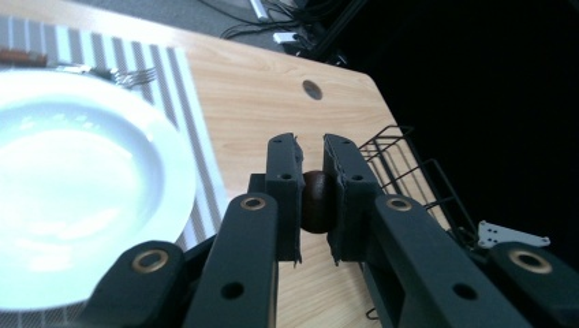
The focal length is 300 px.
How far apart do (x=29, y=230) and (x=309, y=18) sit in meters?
2.04

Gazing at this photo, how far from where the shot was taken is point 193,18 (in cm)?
146.1

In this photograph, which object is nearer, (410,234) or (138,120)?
(410,234)

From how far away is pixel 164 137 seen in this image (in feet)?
1.03

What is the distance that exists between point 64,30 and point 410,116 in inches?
54.72

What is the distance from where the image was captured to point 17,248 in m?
0.22

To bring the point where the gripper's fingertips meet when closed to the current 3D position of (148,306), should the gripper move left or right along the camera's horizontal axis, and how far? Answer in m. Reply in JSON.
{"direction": "left", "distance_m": 0.033}

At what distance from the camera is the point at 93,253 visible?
24.3 cm

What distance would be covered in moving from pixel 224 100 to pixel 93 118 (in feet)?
0.60

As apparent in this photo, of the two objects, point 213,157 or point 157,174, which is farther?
point 213,157

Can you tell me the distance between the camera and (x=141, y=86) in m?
0.37

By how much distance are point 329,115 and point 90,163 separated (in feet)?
1.33

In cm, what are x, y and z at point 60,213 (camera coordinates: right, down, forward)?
(-19.6, 4.2, 25.1)

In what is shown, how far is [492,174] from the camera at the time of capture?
118.6 centimetres

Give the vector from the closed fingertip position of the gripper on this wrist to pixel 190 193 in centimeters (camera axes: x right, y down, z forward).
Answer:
(-10.9, 2.7, 18.5)

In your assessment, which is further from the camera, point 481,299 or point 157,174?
point 157,174

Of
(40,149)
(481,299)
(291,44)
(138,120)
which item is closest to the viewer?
(481,299)

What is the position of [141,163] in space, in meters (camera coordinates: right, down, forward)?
(-0.153, -0.001, 0.305)

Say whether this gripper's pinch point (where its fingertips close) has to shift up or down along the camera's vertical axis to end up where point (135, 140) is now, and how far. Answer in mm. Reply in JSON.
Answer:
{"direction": "up", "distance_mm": 27}

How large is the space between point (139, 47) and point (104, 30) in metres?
0.04

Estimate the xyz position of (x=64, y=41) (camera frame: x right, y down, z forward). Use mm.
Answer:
(-260, -142, 339)

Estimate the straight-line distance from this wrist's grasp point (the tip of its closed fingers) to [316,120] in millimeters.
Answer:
437

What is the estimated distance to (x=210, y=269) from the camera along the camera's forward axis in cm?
5.4

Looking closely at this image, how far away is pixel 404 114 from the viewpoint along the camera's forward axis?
1.46 metres

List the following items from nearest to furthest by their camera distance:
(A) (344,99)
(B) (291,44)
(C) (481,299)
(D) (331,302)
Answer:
(C) (481,299) → (D) (331,302) → (A) (344,99) → (B) (291,44)

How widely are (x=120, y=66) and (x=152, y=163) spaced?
5.97 inches

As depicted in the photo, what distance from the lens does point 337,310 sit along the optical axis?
369 millimetres
